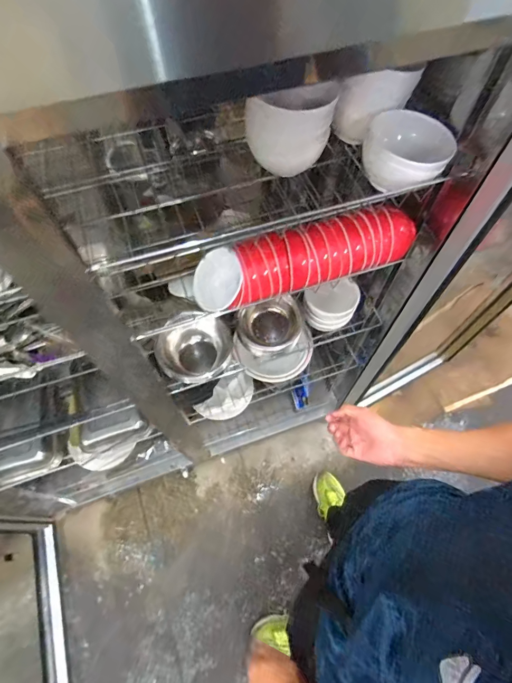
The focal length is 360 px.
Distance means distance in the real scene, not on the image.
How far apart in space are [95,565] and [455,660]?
1.456 meters

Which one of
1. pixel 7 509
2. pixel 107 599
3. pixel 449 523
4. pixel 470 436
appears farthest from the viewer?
pixel 107 599

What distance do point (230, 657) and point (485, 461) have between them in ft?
3.910

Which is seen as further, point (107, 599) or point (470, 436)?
point (107, 599)

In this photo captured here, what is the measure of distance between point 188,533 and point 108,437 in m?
0.607

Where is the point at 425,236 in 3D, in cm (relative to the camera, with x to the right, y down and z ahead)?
(33.0, -20.6, 70.2)

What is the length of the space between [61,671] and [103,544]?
36.3 centimetres

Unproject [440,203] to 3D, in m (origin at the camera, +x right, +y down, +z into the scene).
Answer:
(0.328, -0.245, 0.640)

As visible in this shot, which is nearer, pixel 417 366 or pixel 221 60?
pixel 221 60

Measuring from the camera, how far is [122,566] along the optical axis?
1306mm

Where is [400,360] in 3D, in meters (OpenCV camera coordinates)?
(0.583, 0.078, 1.453)

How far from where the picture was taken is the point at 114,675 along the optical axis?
1.193 meters

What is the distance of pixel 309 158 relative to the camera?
51.9 centimetres

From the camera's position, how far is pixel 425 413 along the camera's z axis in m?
1.500

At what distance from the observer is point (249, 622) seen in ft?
4.055

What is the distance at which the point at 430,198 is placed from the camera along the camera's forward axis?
638 mm

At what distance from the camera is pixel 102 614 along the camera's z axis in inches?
50.57

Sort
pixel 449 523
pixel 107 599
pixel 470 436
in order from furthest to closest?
pixel 107 599
pixel 470 436
pixel 449 523

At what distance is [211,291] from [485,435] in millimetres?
489

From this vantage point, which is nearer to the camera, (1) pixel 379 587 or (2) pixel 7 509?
(1) pixel 379 587

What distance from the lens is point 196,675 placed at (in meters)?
1.169

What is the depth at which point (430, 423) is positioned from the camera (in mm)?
1483

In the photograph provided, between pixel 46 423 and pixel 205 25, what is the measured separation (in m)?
1.275
